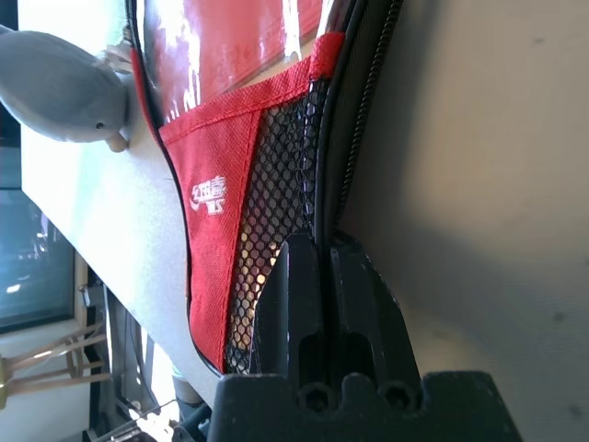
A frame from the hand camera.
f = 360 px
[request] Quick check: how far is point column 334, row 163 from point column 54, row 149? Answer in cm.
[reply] ~54.4 cm
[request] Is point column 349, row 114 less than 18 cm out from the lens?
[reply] Yes
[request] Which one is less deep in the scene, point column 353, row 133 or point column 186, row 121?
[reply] Point column 353, row 133
